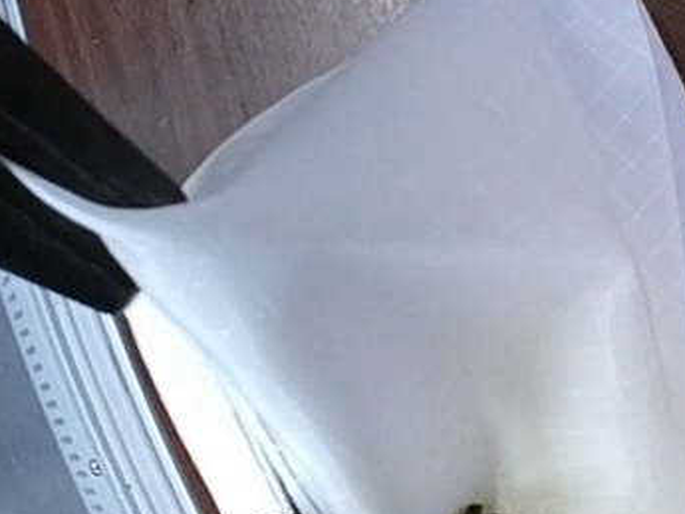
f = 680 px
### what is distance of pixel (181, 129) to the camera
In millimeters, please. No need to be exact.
232 mm

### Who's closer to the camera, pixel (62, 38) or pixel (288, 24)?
Pixel (288, 24)

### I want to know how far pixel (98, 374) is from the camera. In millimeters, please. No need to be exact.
320 mm

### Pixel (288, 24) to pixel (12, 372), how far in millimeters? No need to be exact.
327 mm

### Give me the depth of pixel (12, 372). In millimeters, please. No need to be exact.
404 mm

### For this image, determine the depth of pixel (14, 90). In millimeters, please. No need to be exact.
56 mm

